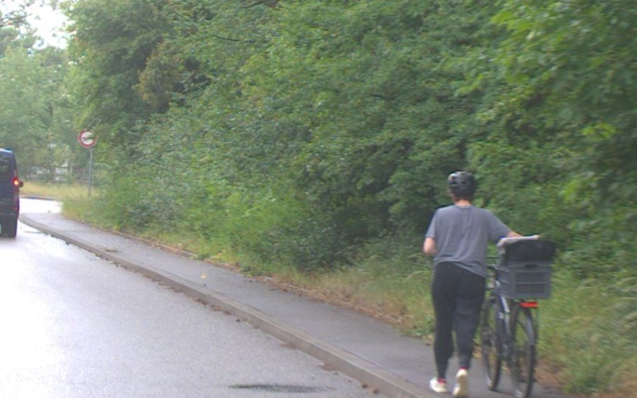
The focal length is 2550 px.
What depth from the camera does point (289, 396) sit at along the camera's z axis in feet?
62.4

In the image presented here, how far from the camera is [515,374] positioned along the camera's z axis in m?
18.6

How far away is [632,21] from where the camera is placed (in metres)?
17.7

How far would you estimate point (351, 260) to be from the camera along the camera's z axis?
35.8 m

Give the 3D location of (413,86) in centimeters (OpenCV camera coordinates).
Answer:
(106, -125, 2863)

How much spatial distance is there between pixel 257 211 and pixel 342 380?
22148 millimetres

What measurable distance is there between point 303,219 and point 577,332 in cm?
1777

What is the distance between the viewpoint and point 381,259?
106ft

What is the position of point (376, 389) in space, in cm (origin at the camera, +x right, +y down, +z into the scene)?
(44, 143, 1925)

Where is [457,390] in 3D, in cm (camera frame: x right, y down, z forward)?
(100, 136, 1836)

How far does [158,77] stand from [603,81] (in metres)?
43.9

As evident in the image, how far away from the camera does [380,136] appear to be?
27.5m

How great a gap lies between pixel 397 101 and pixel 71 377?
8.53 meters

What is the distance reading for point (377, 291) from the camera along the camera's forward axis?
29.9 metres

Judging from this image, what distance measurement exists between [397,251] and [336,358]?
10940 millimetres

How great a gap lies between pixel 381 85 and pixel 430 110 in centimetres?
68

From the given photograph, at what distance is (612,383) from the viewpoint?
60.3 ft

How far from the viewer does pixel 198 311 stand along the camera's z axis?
28.5m
